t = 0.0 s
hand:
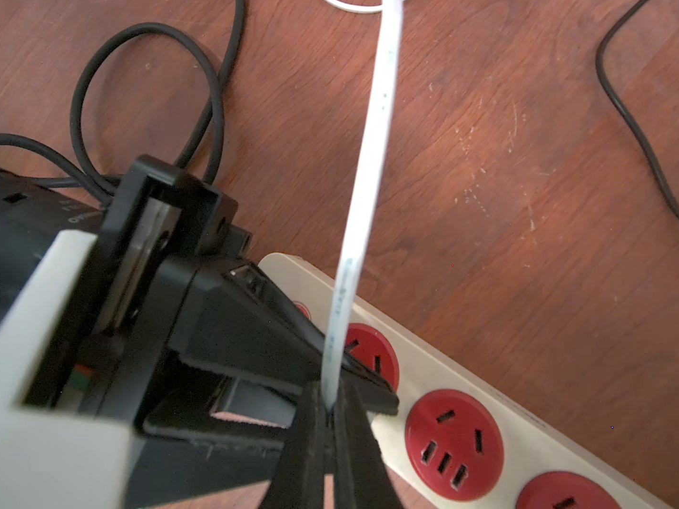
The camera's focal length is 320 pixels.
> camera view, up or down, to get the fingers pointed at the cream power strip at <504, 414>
down
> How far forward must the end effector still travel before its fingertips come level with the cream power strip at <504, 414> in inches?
~0.8 inches
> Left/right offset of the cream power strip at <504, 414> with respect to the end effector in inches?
right 2.7 inches
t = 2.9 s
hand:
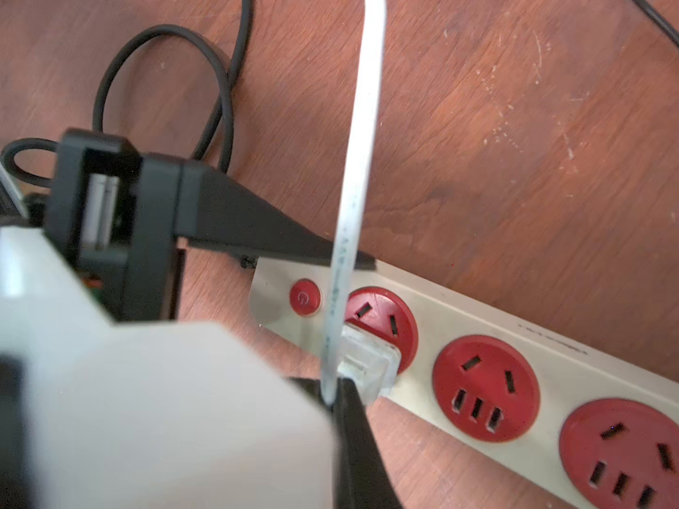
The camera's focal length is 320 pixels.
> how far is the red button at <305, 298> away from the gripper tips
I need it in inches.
~2.2 inches
